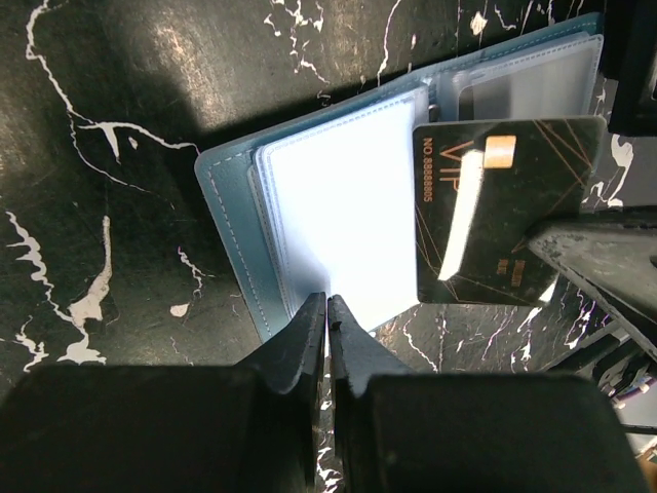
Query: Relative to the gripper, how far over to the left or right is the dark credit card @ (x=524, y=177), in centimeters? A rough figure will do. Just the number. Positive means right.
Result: 6
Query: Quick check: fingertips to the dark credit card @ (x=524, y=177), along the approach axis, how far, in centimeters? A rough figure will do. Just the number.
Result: 2
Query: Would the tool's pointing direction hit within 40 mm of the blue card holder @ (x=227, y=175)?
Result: No.
